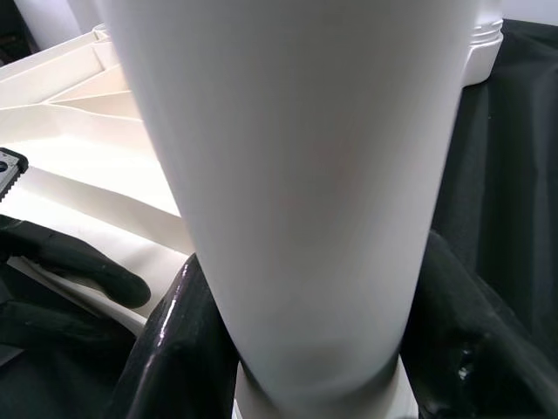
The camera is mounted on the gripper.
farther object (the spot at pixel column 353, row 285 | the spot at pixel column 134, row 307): the spot at pixel column 134, row 307
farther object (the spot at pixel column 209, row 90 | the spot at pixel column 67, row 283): the spot at pixel column 67, row 283
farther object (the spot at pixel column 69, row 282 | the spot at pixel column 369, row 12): the spot at pixel column 69, row 282
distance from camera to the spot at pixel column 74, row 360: 0.18 meters
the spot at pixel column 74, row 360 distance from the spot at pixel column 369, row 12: 0.21 meters
